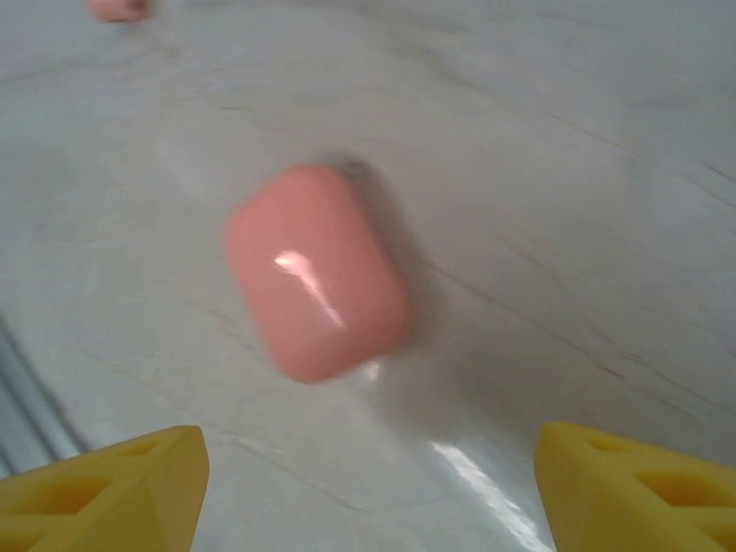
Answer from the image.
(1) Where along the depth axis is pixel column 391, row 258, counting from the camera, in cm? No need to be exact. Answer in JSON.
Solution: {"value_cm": 13}
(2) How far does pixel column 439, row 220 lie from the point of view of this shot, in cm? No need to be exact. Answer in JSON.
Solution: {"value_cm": 13}
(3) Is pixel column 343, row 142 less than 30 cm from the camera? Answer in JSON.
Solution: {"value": true}
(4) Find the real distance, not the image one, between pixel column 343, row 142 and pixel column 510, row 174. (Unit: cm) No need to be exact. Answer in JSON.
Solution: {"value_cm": 5}
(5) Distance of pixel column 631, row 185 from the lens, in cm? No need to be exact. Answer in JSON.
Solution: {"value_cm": 11}
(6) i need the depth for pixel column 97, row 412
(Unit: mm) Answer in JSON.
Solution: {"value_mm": 185}
